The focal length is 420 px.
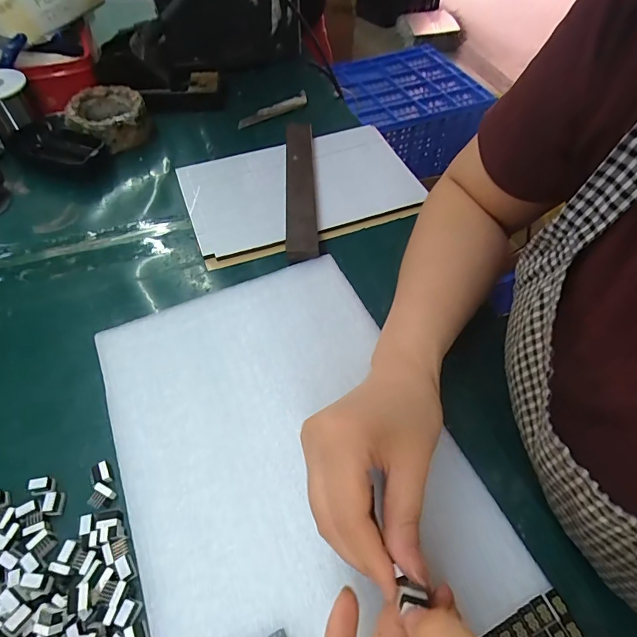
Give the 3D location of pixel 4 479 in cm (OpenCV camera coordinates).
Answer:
(-20.8, 10.7, 27.9)

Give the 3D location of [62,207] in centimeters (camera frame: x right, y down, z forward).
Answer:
(-26.8, -11.6, 44.2)

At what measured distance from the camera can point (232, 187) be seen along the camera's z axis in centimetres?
45.5

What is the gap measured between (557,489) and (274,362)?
0.648 ft

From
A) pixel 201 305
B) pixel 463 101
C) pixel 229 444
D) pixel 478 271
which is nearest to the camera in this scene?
pixel 229 444

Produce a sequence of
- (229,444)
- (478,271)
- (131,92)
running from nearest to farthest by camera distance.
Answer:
(229,444) < (478,271) < (131,92)

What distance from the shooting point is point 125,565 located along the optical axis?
24.8cm

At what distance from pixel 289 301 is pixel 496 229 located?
175mm

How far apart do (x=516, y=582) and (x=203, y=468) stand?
0.197 meters

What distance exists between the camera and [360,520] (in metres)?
0.196

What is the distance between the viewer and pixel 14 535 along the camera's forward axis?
254 mm

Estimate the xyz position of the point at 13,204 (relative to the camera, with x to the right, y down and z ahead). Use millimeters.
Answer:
(-315, -118, 435)

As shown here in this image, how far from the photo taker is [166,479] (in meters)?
0.273

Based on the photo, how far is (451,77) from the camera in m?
1.267

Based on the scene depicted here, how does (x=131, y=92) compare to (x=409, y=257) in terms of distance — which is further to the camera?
(x=131, y=92)

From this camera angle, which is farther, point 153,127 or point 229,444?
point 153,127

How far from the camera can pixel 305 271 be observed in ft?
1.234

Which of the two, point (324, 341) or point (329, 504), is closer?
point (329, 504)

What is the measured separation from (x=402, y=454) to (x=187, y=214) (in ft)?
1.102

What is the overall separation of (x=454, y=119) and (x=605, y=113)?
1.085 metres

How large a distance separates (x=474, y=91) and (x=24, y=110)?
1143 millimetres

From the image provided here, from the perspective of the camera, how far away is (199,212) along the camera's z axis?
0.425m

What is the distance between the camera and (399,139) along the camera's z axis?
114.0cm
